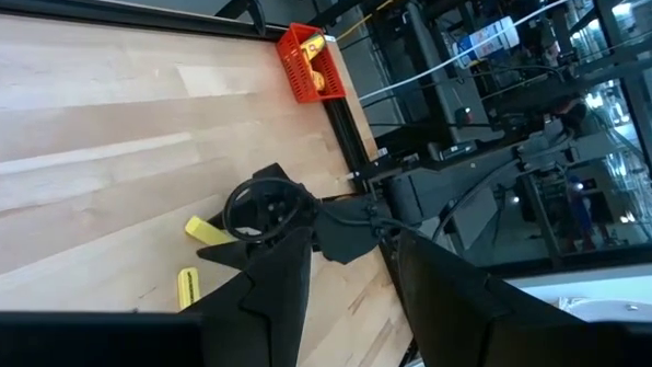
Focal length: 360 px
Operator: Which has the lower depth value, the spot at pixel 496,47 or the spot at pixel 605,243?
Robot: It's the spot at pixel 496,47.
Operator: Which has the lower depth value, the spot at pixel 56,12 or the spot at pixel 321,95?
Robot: It's the spot at pixel 56,12.
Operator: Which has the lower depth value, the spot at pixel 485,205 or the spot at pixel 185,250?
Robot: It's the spot at pixel 185,250.
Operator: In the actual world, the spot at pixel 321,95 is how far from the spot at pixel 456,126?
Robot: Roughly 552 millimetres in a straight line.
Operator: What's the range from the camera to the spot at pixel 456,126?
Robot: 1080 millimetres.
